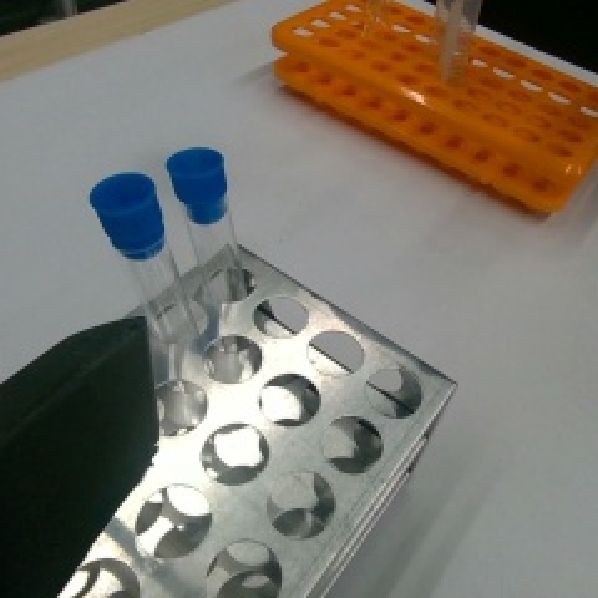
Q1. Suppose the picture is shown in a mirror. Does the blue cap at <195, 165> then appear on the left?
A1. No.

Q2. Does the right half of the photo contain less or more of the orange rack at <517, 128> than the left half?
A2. More.

